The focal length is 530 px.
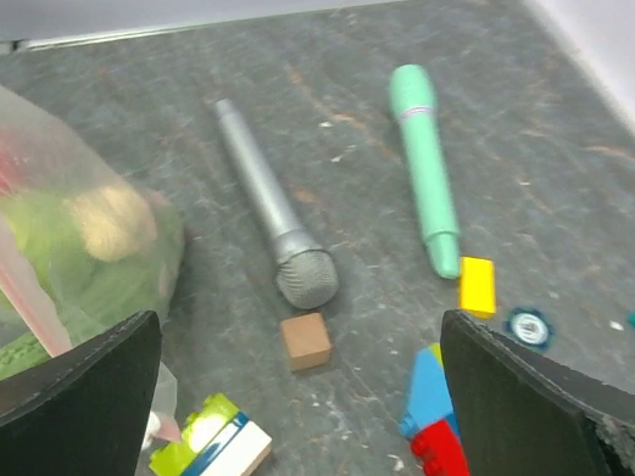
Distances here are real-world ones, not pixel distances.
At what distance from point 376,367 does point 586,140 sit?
35.0 centimetres

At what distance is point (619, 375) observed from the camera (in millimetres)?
416

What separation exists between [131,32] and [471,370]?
1.986 ft

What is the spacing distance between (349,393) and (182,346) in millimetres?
133

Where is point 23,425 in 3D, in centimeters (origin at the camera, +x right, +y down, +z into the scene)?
(-4.3, 2.7, 7.4)

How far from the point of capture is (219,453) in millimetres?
330

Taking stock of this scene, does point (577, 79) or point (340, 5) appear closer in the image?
point (577, 79)

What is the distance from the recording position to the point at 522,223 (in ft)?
1.618

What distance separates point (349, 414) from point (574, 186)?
0.325 m

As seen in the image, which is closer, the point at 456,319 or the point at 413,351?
the point at 456,319

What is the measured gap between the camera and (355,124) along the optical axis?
1.797ft

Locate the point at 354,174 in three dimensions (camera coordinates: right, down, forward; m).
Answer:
(0.035, -0.060, 0.510)

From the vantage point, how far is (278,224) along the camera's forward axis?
42.5cm

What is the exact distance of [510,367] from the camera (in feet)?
0.324

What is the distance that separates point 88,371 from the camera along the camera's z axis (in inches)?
3.78

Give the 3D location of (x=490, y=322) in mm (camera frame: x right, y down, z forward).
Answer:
(142, 69, 433)

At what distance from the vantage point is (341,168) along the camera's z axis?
1.682ft

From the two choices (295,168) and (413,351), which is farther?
(295,168)

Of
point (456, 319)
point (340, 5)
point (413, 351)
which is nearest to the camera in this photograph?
point (456, 319)

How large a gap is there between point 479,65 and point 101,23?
0.448 meters

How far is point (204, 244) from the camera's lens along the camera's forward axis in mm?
454

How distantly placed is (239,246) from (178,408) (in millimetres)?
145

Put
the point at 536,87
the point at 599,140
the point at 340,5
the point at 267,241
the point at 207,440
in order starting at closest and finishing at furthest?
the point at 207,440
the point at 267,241
the point at 599,140
the point at 536,87
the point at 340,5
